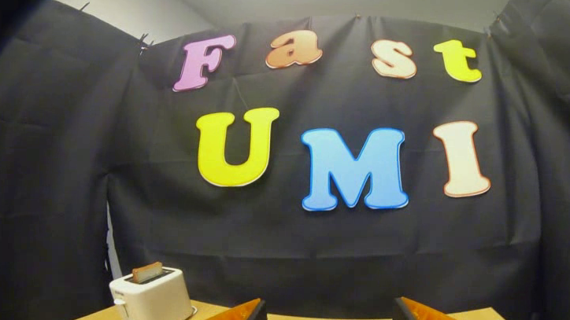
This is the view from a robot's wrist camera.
From the look of it, the surface at (234, 193) is 860 mm from the camera.
From the look of it, the surface at (420, 178) is 718 mm from the camera.
From the look of it, the surface at (416, 249) is 655 mm from the camera.
